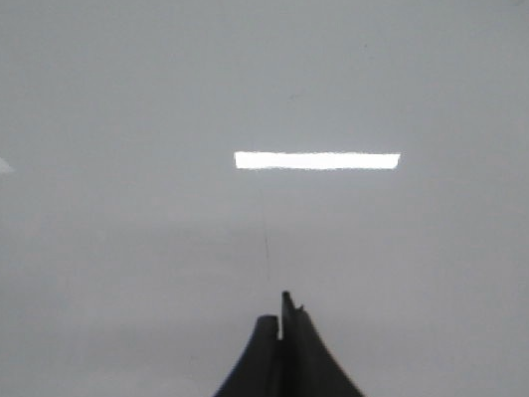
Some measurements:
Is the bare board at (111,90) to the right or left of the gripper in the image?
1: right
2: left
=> 2
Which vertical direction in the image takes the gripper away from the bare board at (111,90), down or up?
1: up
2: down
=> 2
